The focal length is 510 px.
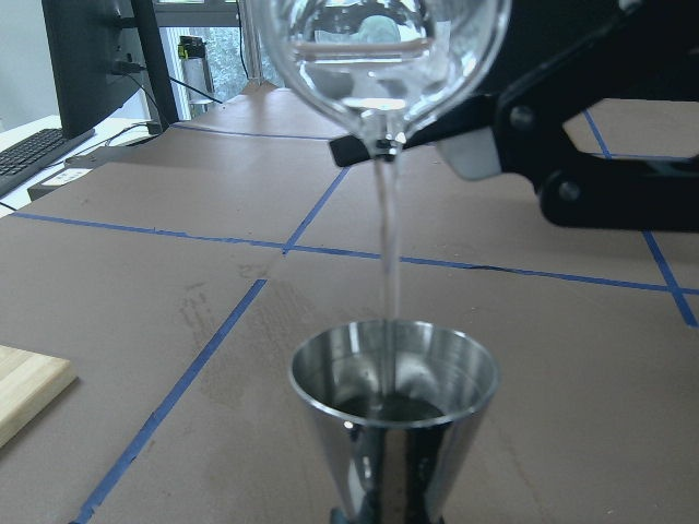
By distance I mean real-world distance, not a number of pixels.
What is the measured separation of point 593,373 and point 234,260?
368 mm

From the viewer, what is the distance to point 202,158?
0.852 meters

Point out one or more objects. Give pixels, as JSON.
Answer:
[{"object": "steel jigger", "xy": [393, 420]}, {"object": "small glass cup", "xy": [377, 66]}]

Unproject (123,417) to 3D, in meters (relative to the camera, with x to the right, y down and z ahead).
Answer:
(-0.163, 0.110, 0.367)

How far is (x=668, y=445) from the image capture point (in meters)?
0.333

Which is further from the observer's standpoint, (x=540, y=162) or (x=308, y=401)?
(x=308, y=401)

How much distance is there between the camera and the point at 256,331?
0.449m

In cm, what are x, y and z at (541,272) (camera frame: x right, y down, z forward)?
(19.7, 0.8, 52.3)

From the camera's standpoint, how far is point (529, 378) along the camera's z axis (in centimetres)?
39.1

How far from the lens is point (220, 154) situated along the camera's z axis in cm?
87.2

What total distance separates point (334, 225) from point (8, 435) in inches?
15.38

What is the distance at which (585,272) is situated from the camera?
520 millimetres

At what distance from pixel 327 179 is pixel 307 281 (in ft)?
0.923

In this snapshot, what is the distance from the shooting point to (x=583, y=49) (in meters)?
0.102

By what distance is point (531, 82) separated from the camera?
0.106m

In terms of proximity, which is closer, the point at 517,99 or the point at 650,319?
the point at 517,99

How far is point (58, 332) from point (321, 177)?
427mm
